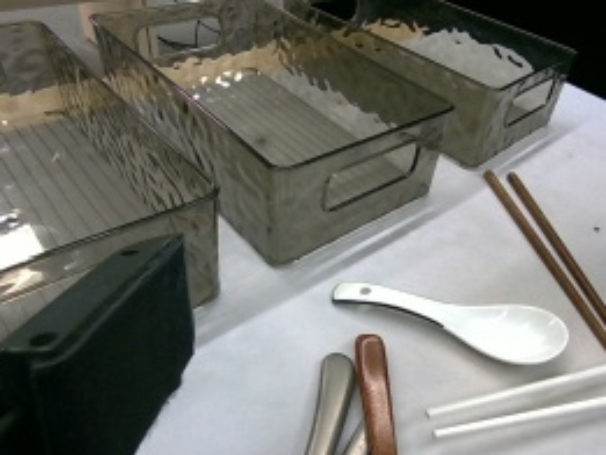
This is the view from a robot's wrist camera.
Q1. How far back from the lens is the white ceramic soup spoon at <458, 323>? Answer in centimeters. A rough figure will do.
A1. Approximately 28cm.

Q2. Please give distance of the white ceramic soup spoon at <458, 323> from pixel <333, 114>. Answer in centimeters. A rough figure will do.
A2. I get 25cm.

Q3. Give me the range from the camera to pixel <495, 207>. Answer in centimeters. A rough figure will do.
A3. Its depth is about 38cm.

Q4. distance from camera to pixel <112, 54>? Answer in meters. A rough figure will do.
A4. I'd estimate 0.41m.

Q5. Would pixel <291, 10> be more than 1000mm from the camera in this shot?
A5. No

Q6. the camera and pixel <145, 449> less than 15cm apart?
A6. No

